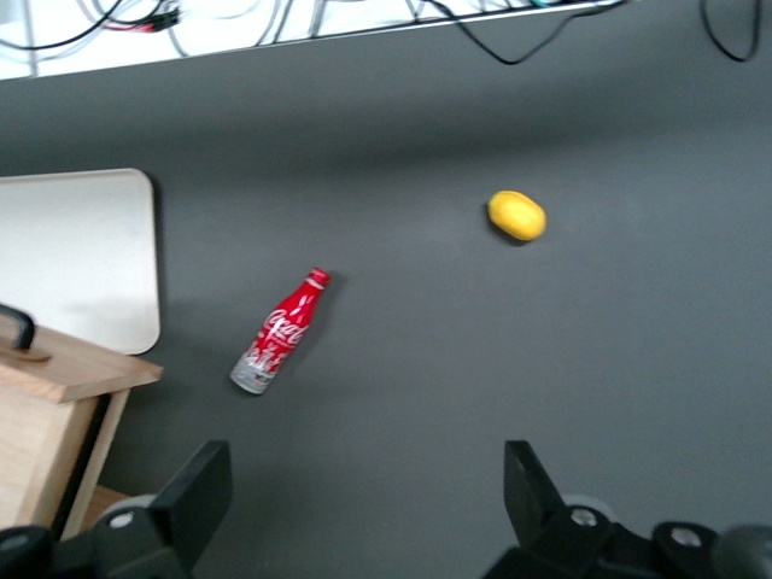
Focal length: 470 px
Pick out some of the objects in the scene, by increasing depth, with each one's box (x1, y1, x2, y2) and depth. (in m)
wooden box: [0, 316, 162, 538]; 0.350 m
red coca-cola bottle: [230, 268, 329, 394]; 0.626 m
yellow lemon: [487, 191, 546, 241]; 0.633 m
white tray: [0, 169, 159, 355]; 0.675 m

